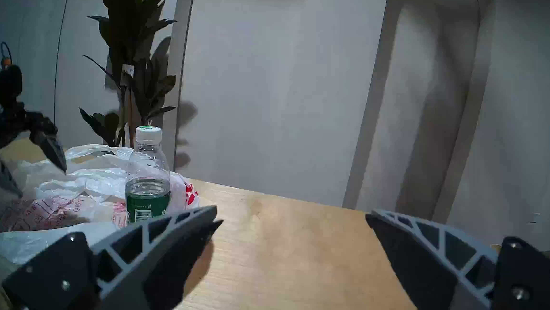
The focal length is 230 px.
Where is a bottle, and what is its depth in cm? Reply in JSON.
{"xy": [146, 190], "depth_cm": 29.2}
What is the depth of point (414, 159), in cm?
172.7
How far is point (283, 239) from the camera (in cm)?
42.3
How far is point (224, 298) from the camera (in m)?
0.280
